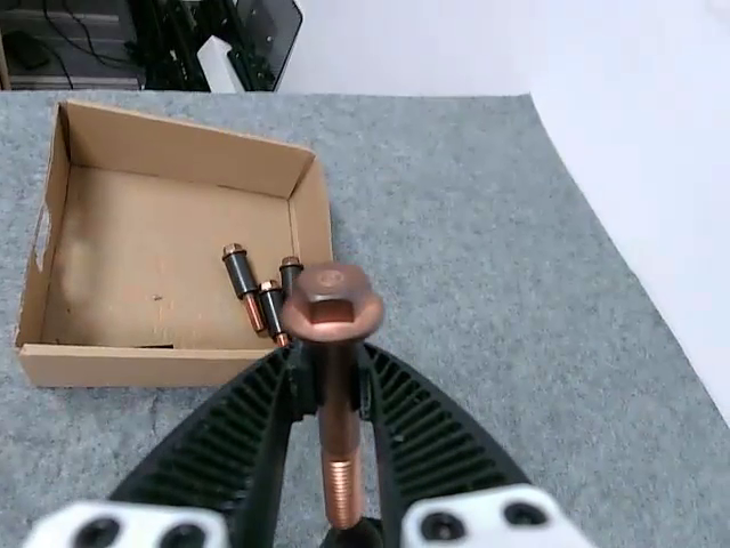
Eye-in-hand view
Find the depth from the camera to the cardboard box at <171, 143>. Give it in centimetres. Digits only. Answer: 44.4
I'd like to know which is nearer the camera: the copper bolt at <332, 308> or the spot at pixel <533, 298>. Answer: copper bolt at <332, 308>
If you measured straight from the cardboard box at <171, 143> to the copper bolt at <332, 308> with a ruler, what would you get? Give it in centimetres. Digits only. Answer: 37.9
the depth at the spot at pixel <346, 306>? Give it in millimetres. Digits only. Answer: 116
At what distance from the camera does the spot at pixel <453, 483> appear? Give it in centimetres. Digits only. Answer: 8.6
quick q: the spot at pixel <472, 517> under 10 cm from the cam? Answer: Yes
